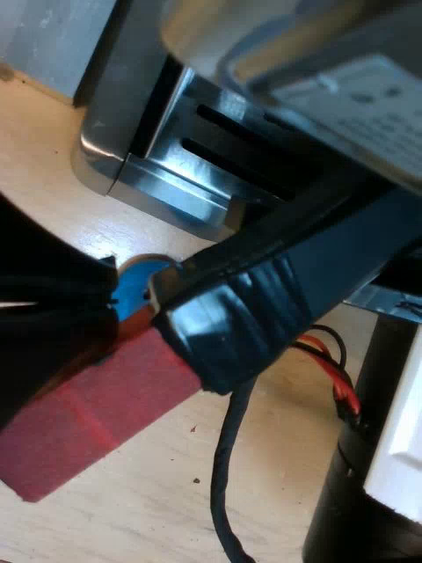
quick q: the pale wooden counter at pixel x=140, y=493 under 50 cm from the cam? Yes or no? yes
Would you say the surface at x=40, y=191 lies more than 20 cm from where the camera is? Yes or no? yes
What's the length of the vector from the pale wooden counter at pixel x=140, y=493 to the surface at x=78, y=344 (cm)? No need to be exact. 27 cm
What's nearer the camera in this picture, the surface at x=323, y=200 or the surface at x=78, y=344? the surface at x=78, y=344
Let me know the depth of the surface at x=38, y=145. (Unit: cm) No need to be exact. 28 cm
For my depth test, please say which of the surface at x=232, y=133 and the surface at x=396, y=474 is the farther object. the surface at x=232, y=133
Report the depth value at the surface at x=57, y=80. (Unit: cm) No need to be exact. 22 cm
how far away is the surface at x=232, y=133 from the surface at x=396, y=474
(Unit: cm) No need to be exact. 16 cm
